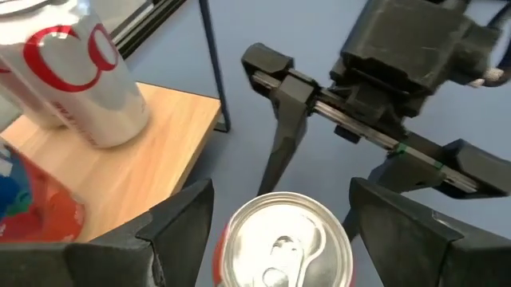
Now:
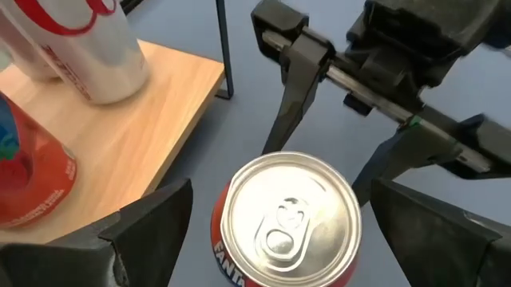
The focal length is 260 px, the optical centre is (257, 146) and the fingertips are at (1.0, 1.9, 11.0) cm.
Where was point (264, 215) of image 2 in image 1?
[260, 254]
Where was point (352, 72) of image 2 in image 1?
[338, 106]
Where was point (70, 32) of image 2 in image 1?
[77, 88]
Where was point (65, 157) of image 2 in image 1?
[73, 203]
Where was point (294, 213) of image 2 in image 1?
[288, 251]
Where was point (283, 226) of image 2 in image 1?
[279, 264]
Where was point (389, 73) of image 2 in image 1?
[370, 108]
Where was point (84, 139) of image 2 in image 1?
[90, 183]
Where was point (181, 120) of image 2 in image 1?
[182, 159]
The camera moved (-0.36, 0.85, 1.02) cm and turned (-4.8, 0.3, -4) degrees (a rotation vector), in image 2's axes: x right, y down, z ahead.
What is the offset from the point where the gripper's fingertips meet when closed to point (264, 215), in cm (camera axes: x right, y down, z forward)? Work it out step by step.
Same point in image 1: (260, 254)
Lens distortion: small
Without the rotation = (260, 254) rotated by (4.8, -0.3, 4) degrees = (252, 229)
Disparity in y = 229 - 215 = 14 px
Pixels from centre = 229 - 146 = 83 px
Depth = (focal length * move down - pixels from centre * move ahead) / disparity = (260 * 0.85 - 83 * 1.02) / 14 = (221 - 84.66) / 14 = 136.34 / 14 = 9.7 cm
Right of the camera = (x - centre x) * depth / focal length = (264 - 257) * 9.7 / 260 = 0.3 cm
Down from the camera = (y - centre y) * depth / focal length = (215 - 146) * 9.7 / 260 = 2.6 cm
Offset = (right, down, depth) - fingertips = (0.3, 2.6, 9.7) - (1.0, 1.9, 11.0) = (-0.7, 0.7, -1.3) cm
Between the fingers? yes
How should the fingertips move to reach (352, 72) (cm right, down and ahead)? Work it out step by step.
Same point in image 1: (338, 106)
Lens distortion: small
Without the rotation = (338, 106) rotated by (4.8, -0.3, 4) degrees = (341, 89)
Disparity in y = 89 - 72 = 17 px
Pixels from centre = 89 - 146 = -57 px
Depth = (focal length * move down - pixels from centre * move ahead) / disparity = (260 * 0.85 - (-57) * 1.02) / 17 = (221 - (-58.14)) / 17 = 279.14 / 17 = 16.4 cm
Right of the camera = (x - centre x) * depth / focal length = (352 - 257) * 16.4 / 260 = 6.0 cm
Down from the camera = (y - centre y) * depth / focal length = (72 - 146) * 16.4 / 260 = -4.7 cm
Offset = (right, down, depth) - fingertips = (6.0, -4.7, 16.4) - (1.0, 1.9, 11.0) = (5.0, -6.6, 5.4) cm
Between the fingers? no
